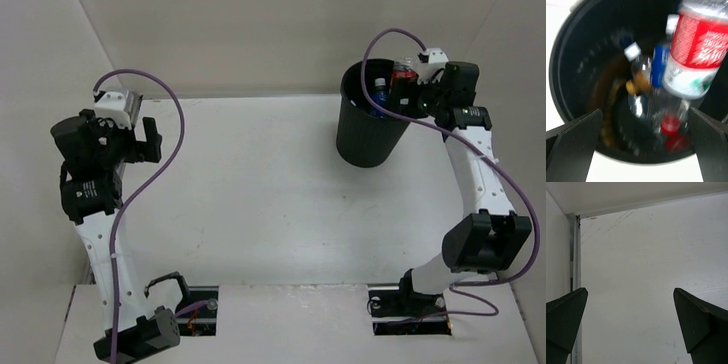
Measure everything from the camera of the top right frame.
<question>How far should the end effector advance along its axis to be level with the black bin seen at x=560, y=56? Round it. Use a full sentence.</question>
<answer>The forward distance from the fingertips along the tool axis to the black bin seen at x=560, y=56 is 6 centimeters.</answer>
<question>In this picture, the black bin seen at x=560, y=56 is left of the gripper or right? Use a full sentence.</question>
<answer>Relative to the gripper, the black bin seen at x=560, y=56 is on the left.</answer>
